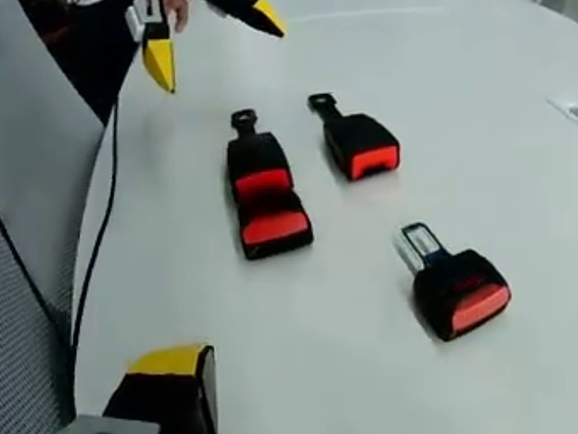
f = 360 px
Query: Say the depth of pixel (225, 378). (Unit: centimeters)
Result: About 20.3 centimeters
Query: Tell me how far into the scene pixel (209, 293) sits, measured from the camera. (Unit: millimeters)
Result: About 249 millimeters
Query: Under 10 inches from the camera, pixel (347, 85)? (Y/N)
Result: N
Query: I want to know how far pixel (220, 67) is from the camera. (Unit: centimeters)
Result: About 54.0 centimeters
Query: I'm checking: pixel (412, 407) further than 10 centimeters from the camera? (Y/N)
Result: Y
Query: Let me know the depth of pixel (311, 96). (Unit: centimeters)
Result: About 41.8 centimeters
